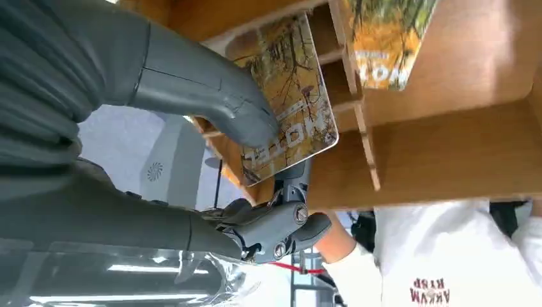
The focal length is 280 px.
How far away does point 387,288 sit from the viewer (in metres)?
0.72

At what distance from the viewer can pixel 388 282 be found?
2.381ft

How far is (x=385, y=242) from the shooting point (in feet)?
2.54

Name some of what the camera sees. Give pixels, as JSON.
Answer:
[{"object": "card", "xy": [287, 102]}]
